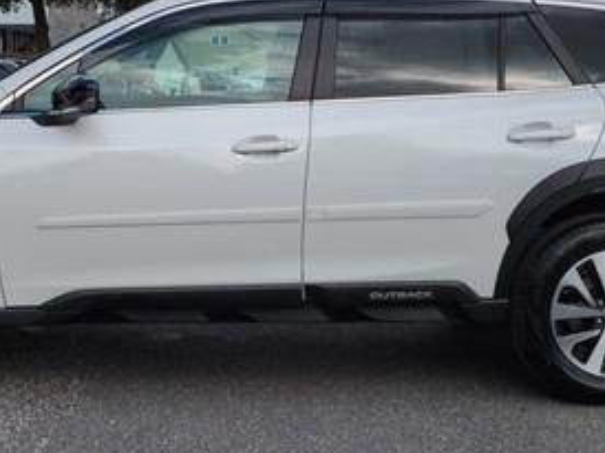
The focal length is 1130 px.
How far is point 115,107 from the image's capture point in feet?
15.7

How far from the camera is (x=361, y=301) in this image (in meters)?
4.83

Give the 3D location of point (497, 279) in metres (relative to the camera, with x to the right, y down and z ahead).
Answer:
(0.83, 0.22, 4.88)

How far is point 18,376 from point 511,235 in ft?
7.79

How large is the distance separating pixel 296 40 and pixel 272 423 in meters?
1.63

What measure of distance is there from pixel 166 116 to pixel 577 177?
175cm

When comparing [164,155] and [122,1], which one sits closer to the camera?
[164,155]

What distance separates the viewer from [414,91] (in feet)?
16.0

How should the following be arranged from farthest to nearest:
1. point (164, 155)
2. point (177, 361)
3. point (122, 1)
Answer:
point (122, 1), point (177, 361), point (164, 155)

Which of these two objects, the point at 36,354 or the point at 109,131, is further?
the point at 36,354

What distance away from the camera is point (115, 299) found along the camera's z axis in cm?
473

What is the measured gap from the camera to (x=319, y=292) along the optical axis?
4.82 meters

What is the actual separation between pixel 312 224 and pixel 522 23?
1.31 metres

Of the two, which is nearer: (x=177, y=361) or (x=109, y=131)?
(x=109, y=131)

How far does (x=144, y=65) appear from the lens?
484 centimetres

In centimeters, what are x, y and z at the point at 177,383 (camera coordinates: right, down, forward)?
(-58, 73, 525)

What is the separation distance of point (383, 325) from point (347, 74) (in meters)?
2.01

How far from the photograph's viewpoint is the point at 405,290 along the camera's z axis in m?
4.84

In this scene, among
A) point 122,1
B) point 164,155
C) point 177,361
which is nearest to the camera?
point 164,155

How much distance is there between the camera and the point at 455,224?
15.8 feet

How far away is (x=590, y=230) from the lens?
16.0ft

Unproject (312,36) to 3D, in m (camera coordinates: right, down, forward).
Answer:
(0.04, -0.83, 4.90)

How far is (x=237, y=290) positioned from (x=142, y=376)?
0.86 m
